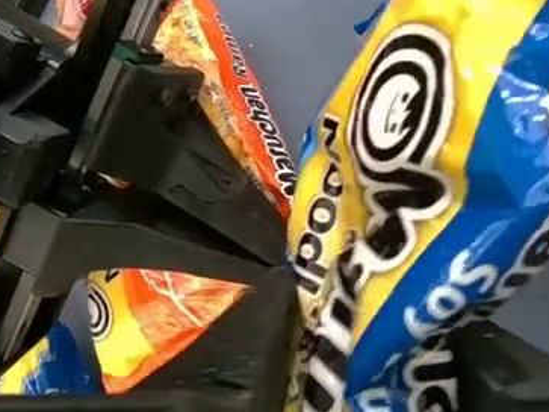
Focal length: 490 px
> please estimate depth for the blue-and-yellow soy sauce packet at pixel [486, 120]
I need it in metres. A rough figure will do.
0.07 metres or so.
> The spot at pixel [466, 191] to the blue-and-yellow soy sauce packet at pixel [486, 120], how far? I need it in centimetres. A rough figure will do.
Just about 1 centimetre.
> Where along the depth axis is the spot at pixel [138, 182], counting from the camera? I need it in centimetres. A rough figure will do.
Its depth is about 15 centimetres.
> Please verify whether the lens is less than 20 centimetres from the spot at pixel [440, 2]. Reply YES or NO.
YES
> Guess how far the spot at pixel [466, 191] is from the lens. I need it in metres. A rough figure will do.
About 0.07 metres from the camera.
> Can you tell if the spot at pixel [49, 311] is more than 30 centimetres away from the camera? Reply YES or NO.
NO
